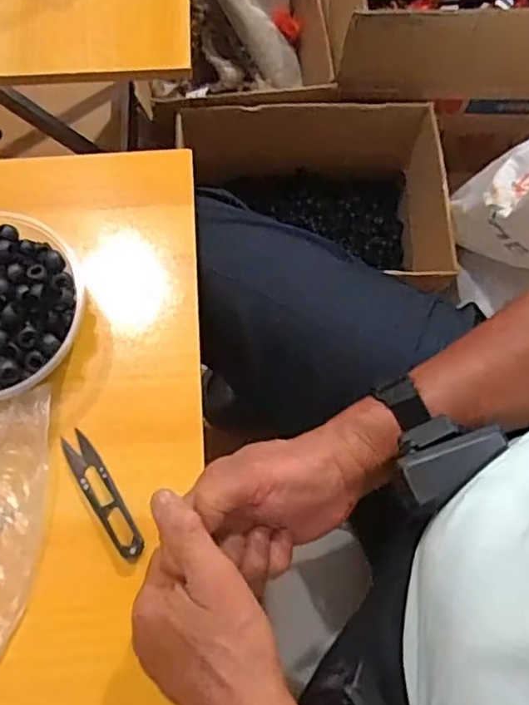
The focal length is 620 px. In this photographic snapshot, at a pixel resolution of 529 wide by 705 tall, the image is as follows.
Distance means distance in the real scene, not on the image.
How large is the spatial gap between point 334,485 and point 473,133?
781 mm

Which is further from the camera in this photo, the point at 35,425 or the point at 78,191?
the point at 78,191

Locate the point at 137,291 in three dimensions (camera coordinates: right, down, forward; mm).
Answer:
(-107, -52, 514)

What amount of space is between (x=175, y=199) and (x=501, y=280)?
484 mm

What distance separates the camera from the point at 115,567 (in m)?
0.450

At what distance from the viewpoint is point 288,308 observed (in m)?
0.547

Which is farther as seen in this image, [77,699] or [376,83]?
[376,83]

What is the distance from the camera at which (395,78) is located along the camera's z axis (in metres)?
0.878

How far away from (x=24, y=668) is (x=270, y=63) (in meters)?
0.918

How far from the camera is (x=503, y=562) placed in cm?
30.9

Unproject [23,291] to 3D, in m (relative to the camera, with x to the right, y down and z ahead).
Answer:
(-0.182, -0.046, 0.457)

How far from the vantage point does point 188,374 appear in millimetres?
490

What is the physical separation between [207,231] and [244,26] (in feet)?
2.015

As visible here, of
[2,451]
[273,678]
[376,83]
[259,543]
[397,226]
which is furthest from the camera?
[397,226]

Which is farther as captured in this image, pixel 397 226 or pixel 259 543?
pixel 397 226

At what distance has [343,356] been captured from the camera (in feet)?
1.817

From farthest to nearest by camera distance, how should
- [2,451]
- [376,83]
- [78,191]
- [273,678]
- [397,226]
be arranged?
1. [397,226]
2. [376,83]
3. [78,191]
4. [2,451]
5. [273,678]

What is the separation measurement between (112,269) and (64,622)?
10.67 inches

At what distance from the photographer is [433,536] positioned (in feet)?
1.180

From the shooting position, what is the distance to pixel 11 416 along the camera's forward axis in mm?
466

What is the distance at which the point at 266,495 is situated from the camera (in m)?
0.378

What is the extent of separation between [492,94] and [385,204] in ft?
0.766

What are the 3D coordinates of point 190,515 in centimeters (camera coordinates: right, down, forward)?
(-4.5, 9.5, 37.3)
